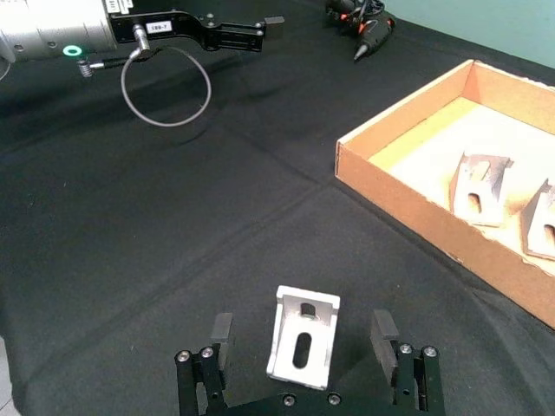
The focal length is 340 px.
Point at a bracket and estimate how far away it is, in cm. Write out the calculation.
Location: (305, 324)
Endpoints: (273, 333), (333, 342)
Apparent size = √((333 - 273)² + (342 - 333)²) = 61 px
Physical size ≈ 3.5 cm
Distance = focal length · physical size / apparent size = 340 · 3.5 / 61 = 19.5 cm
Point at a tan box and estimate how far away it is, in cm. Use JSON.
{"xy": [400, 159], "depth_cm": 31.5}
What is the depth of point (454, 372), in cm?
19.7
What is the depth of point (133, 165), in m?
0.33
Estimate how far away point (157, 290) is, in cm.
24.3
